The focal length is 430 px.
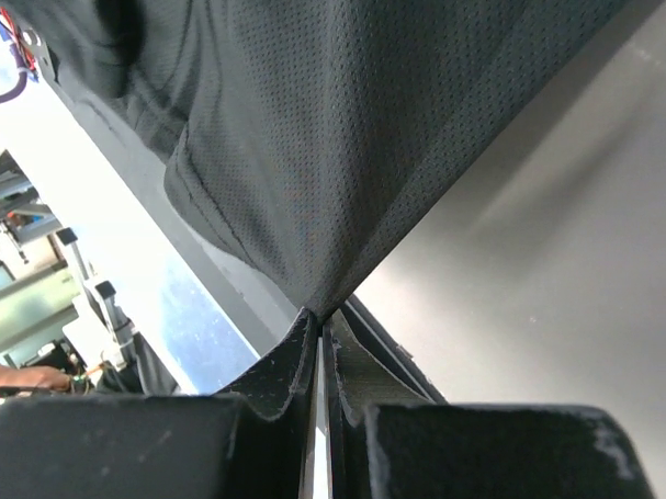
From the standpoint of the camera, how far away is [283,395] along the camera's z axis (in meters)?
0.075

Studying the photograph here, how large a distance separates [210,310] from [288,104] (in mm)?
278

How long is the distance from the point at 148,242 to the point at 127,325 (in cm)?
49.3

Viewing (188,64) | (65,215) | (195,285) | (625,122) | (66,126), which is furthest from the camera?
(65,215)

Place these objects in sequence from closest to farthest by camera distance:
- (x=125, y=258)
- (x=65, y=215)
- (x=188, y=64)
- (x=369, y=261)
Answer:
(x=369, y=261), (x=188, y=64), (x=125, y=258), (x=65, y=215)

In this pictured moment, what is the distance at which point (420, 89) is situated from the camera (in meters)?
0.101

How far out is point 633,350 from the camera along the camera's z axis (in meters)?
0.117

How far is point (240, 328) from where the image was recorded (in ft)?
1.100

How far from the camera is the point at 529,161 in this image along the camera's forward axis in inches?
4.44

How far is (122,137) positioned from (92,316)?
0.719 metres

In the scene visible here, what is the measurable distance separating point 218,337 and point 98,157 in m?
0.198

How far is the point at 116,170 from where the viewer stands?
0.366 meters

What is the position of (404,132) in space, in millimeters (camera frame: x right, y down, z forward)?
(17, -29, 106)

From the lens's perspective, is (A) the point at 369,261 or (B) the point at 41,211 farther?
(B) the point at 41,211

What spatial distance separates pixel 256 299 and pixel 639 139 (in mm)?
232

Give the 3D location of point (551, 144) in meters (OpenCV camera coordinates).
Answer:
(0.054, -0.026, 0.107)

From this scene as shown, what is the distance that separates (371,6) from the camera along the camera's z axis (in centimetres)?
9.4

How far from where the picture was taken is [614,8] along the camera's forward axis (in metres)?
0.083

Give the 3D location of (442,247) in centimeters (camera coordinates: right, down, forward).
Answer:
(3.8, -0.1, 15.1)

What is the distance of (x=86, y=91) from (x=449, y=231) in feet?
1.004

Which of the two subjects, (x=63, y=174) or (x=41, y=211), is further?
(x=41, y=211)

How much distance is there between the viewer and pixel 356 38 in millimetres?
97

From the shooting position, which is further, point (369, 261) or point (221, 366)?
point (221, 366)
